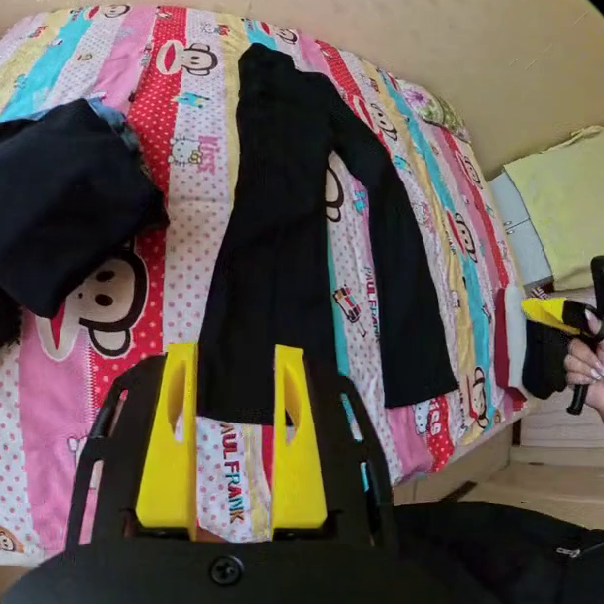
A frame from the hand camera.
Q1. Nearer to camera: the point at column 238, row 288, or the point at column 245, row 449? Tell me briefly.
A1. The point at column 245, row 449, it seems.

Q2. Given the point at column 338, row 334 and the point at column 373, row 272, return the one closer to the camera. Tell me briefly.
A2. Should be the point at column 338, row 334.

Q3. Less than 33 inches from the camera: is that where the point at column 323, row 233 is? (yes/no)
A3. Yes.

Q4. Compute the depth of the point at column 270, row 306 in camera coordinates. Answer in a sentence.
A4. The point at column 270, row 306 sits about 16.4 inches away.

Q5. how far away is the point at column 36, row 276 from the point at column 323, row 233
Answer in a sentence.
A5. It's about 17.7 inches.

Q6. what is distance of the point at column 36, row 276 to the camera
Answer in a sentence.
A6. It's 8.0 inches away.

